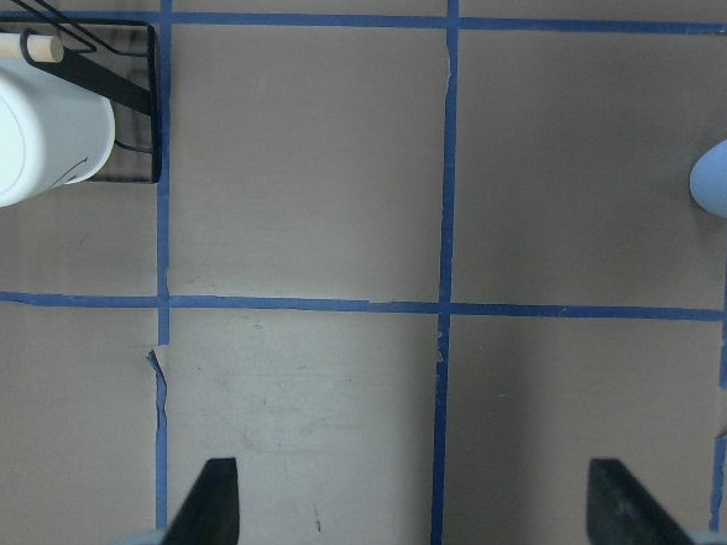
Which is further into the scene, the spot at pixel [36, 163] or the spot at pixel [220, 72]?
Answer: spot at pixel [220, 72]
Quick one: depth of the spot at pixel [385, 389]? (in inches) Leave out the unit.
Answer: 19.5
camera to the spot at pixel [584, 224] distance pls
(in inches) Leave out the unit.
Answer: 19.0
How far from the camera would you say the spot at pixel [438, 179] is? (in inches) Leave out the unit.
Answer: 19.0
Could you check if the spot at pixel [407, 252] is closer to the camera than 10 in? True or false?
Answer: False.
